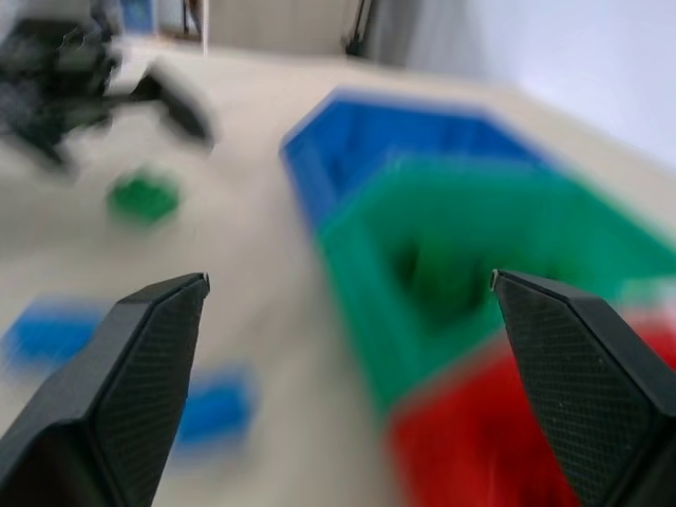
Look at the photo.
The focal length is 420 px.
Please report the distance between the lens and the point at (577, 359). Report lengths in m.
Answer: 0.069 m
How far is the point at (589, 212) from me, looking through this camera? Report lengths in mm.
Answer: 261 mm
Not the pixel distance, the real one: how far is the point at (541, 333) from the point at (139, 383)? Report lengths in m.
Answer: 0.073 m
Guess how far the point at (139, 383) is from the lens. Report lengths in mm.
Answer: 64 mm
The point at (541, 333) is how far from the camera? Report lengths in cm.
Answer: 8.1 cm
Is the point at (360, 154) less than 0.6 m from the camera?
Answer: yes
